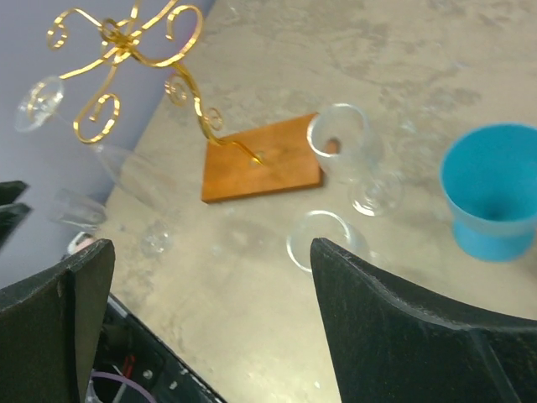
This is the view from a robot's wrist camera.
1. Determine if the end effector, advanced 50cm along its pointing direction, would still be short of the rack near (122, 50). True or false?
false
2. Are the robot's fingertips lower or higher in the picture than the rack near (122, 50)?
lower
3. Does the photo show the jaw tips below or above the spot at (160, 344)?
above
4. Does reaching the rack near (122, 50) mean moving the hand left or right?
left
